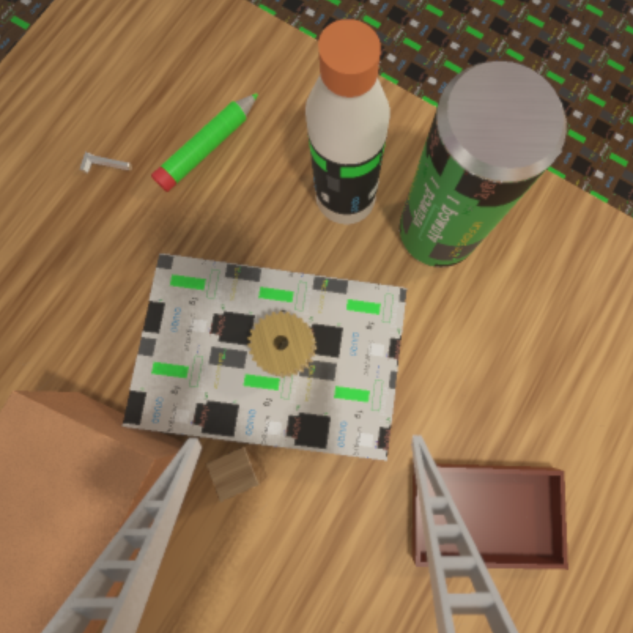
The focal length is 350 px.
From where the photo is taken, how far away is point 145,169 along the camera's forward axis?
0.324 meters

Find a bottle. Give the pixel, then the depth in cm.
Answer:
[347,122], 20.4 cm

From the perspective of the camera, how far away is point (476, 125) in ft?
0.572

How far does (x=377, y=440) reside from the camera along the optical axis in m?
0.228

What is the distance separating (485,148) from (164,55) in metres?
0.308

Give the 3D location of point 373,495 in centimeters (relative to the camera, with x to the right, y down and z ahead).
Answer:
(4.5, 13.6, 24.6)

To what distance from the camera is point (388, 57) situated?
1489mm

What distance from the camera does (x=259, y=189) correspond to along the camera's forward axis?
31.3cm

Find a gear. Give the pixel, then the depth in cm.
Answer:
(271,339), 22.8 cm

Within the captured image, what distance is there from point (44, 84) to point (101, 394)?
268 millimetres

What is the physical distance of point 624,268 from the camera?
27.3 centimetres

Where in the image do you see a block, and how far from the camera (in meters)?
(236,471), 0.233 meters

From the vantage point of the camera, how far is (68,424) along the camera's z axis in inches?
8.72

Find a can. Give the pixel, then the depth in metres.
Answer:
(479, 159), 0.170 metres

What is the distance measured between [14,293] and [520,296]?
1.310 ft

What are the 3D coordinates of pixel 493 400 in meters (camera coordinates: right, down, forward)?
(0.141, 0.068, 0.256)

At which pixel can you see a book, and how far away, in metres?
[246, 402], 0.241 metres

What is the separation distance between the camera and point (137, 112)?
0.337m

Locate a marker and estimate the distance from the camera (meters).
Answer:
[202, 144], 0.310 meters
